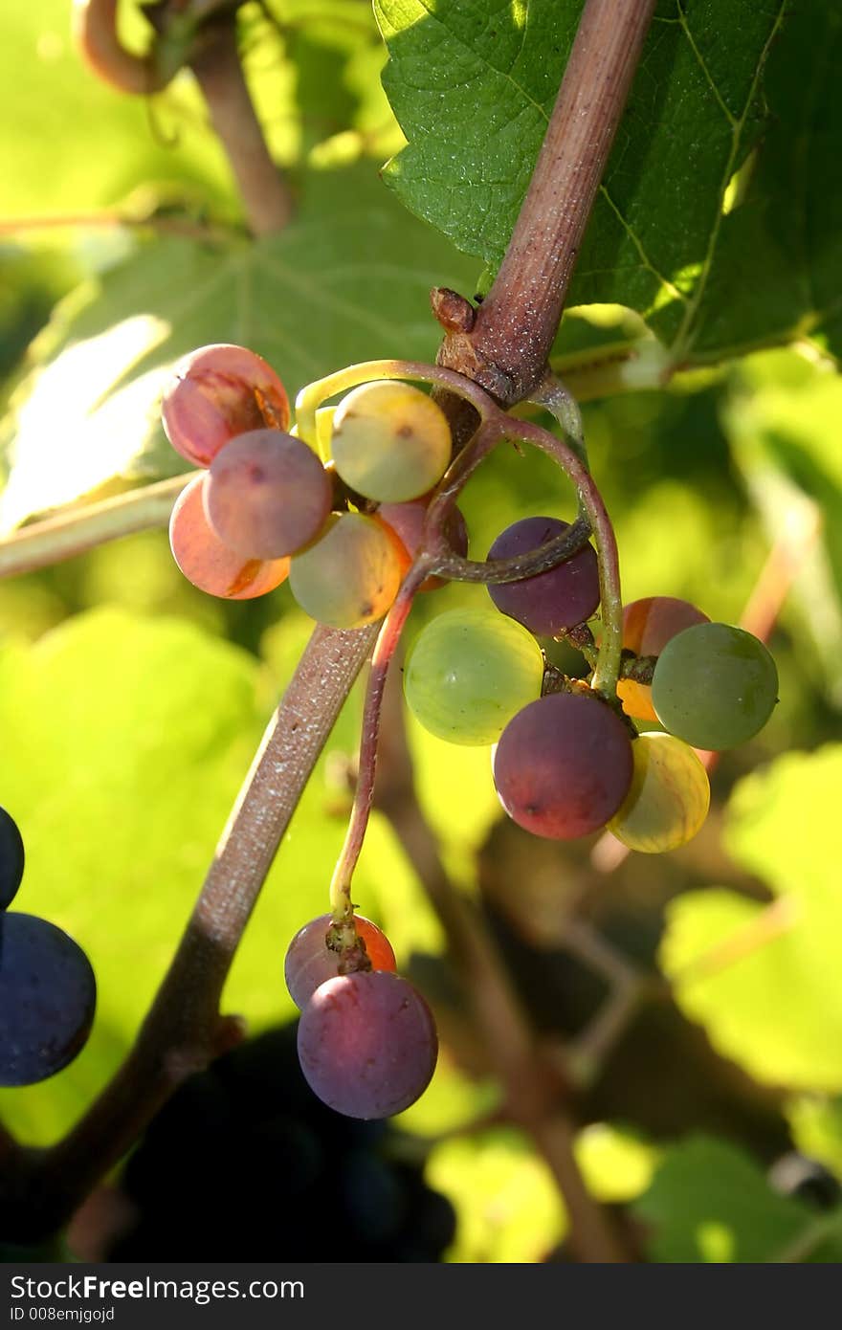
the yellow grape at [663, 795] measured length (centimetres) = 1.2
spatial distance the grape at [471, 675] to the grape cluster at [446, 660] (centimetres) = 0.3
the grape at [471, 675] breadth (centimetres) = 1.4
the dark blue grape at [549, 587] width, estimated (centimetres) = 1.2
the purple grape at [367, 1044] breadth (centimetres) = 1.4
